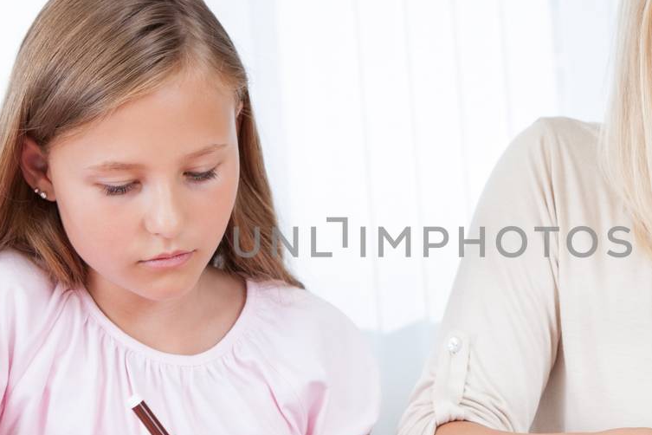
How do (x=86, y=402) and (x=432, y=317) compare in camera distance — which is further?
(x=432, y=317)

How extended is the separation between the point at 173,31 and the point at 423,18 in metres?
1.48

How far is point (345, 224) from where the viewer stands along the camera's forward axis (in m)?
2.48

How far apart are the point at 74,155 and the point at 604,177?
523 millimetres

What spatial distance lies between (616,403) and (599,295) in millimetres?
105

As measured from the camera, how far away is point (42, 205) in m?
1.18

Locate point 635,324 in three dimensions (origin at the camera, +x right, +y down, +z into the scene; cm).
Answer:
(30, 10, 115)

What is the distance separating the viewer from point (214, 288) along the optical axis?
1242 millimetres

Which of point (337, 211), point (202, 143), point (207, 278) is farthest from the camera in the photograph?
point (337, 211)

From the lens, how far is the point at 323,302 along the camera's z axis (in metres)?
1.28

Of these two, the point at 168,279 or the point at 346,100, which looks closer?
the point at 168,279

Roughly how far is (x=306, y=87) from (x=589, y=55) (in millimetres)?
619

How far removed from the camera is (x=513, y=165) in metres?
1.22

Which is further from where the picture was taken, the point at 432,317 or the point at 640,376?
the point at 432,317

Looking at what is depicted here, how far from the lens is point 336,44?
2.49 meters

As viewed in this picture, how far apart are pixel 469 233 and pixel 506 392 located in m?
0.18

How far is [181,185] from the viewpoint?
104 centimetres

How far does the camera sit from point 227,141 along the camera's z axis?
1.09 meters

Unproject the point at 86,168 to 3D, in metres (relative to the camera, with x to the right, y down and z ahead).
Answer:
(-0.20, -0.04, 1.05)

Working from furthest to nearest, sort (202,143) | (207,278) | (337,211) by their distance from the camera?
(337,211), (207,278), (202,143)

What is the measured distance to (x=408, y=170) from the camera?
2512mm

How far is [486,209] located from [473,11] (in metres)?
1.40

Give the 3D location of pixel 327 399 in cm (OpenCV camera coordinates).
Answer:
(0, 18, 121)
